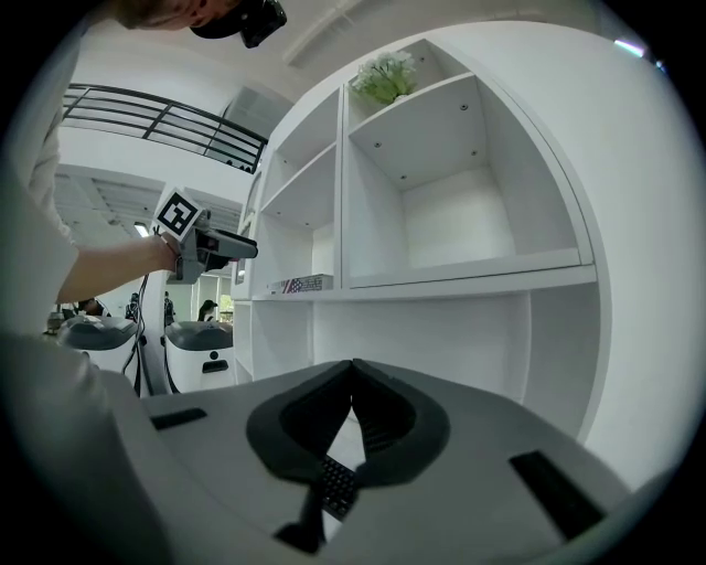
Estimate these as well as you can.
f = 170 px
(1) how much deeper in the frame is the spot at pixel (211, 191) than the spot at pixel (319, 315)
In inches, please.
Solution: Around 25.1 in.
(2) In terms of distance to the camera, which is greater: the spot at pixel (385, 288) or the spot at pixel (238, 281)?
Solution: The spot at pixel (238, 281).
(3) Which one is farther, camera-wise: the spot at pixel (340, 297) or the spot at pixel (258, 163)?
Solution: The spot at pixel (258, 163).
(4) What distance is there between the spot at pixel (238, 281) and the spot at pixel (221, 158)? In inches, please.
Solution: Around 85.4 in.
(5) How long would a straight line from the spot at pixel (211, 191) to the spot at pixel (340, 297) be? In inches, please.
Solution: Around 78.3 in.
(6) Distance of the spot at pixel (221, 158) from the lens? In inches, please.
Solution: Around 59.1 in.
